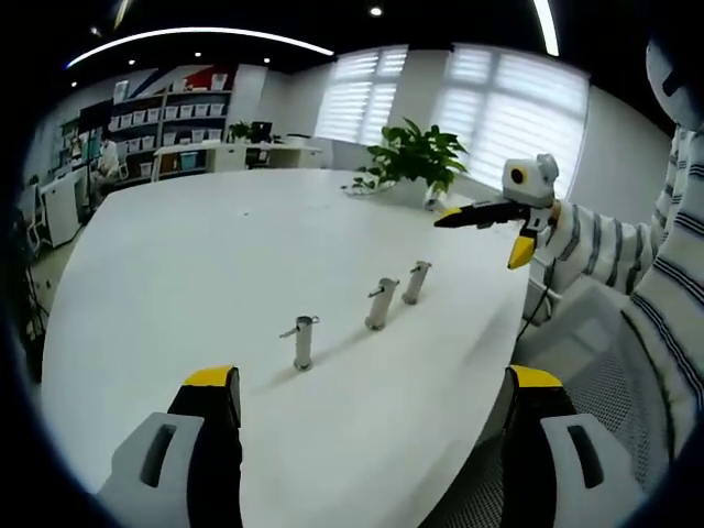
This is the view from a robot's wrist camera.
Of the spot at column 458, row 81 and the spot at column 550, row 334, the one farther from the camera is the spot at column 458, row 81.
The camera sees the spot at column 211, row 342 at a depth of 19.7 cm.
The distance of the spot at column 211, row 342 from the spot at column 317, row 166 is about 331.4 cm.
